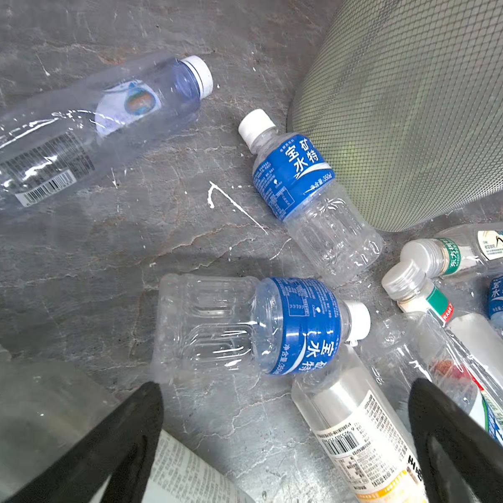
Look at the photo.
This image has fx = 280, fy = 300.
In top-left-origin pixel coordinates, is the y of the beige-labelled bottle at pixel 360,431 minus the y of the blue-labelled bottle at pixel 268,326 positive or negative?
Positive
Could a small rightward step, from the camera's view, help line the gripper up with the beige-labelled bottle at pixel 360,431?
Yes
